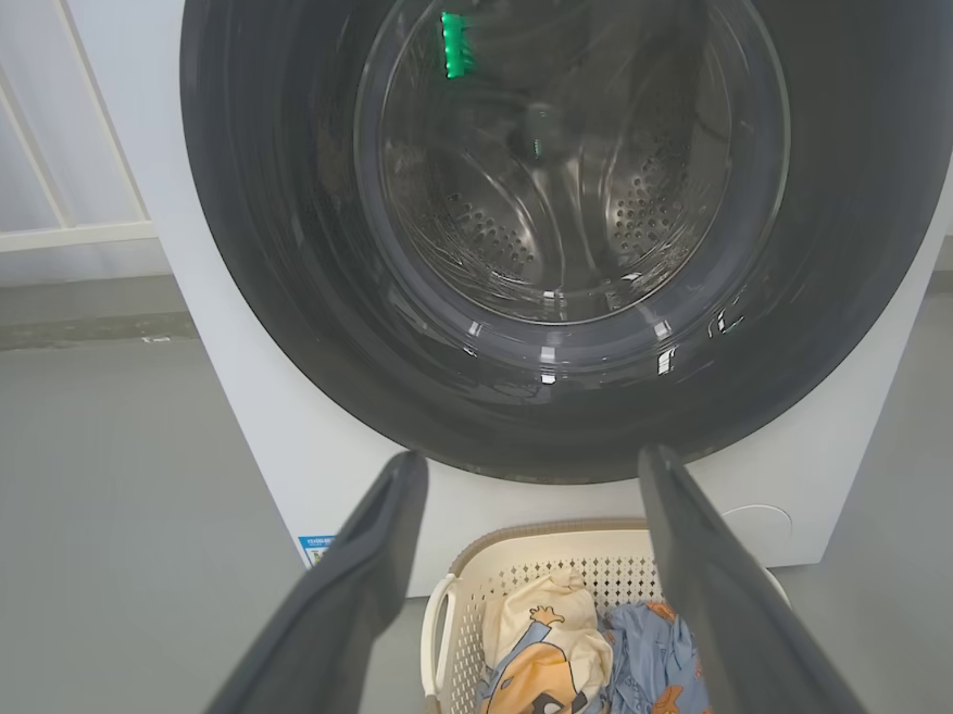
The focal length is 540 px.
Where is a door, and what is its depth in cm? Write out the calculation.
Location: (289, 260)
Edge pixels: (213, 236), (920, 236)
Size in the image = 920 - 213 = 707 px
Physical size ≈ 46.0 cm
Depth = focal length · physical size / size in the image = 540 · 46.0 / 707 = 35.1 cm
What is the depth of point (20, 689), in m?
0.526
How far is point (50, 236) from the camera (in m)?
1.042
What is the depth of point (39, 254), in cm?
115.8
